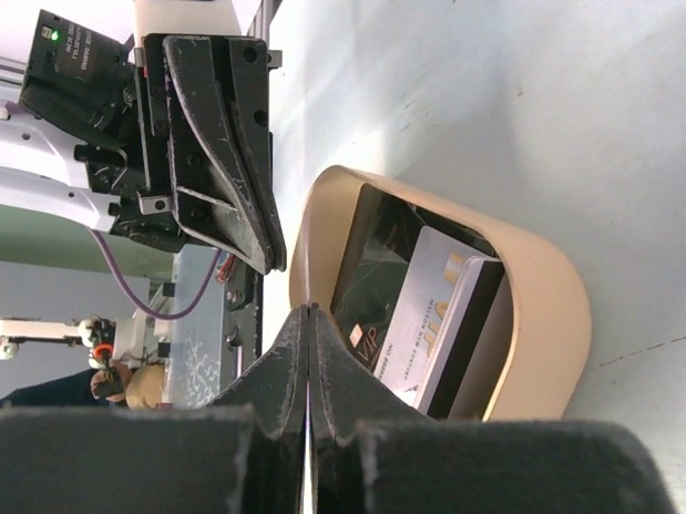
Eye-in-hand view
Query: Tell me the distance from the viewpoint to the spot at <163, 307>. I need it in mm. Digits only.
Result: 1034
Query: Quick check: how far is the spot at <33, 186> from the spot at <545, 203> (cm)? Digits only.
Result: 42.9
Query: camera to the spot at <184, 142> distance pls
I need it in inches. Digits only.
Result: 9.7
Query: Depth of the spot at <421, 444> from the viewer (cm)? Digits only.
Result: 3.2
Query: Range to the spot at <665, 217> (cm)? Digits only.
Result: 15.7
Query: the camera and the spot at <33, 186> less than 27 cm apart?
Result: Nope
